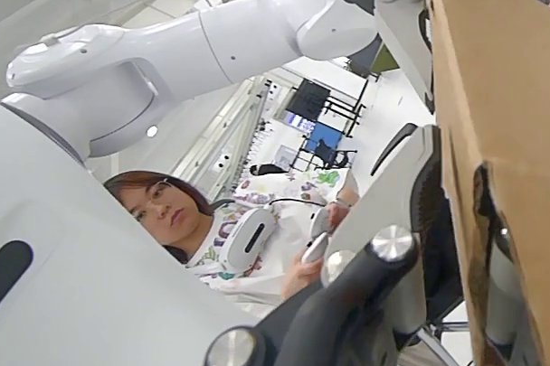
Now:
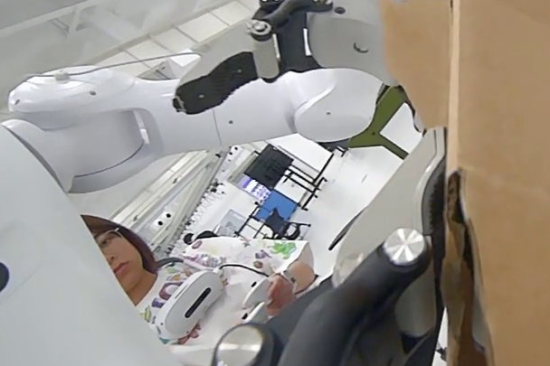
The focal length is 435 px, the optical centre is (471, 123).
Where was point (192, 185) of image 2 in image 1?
[241, 127]
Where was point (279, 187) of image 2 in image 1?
[322, 119]
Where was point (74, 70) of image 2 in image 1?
[63, 32]
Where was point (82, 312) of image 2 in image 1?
[118, 275]
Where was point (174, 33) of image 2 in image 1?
out of view
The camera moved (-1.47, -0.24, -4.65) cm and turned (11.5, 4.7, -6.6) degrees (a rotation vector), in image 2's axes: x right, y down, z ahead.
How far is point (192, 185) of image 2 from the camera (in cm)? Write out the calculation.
In image 1: (241, 127)
Lens distortion: small
With the camera's turn undone = (241, 127) rotated by (-11.5, -4.7, 6.6) degrees = (185, 187)
Shift in x = 185 - 192 = -7 px, too small to triangulate
Depth ≈ 560.6 cm
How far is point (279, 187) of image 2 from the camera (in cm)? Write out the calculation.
In image 1: (322, 119)
Lens distortion: small
With the camera's turn undone = (322, 119) rotated by (-11.5, -4.7, 6.6) degrees = (275, 188)
Shift in x = 275 - 279 = -4 px, too small to triangulate
Depth ≈ 546.7 cm
